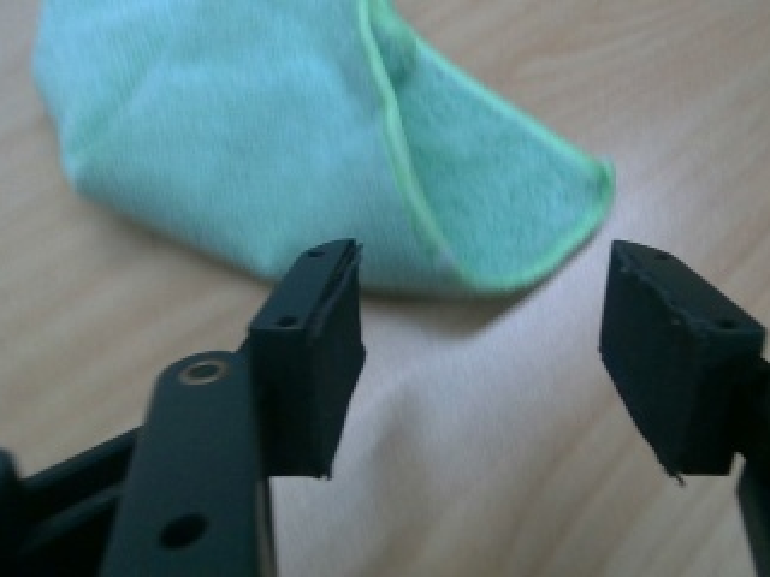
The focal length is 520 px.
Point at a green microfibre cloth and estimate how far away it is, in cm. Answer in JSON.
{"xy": [275, 126], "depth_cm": 15.8}
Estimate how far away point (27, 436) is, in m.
0.14
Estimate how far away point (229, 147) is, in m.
0.16
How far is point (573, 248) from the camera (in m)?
0.17
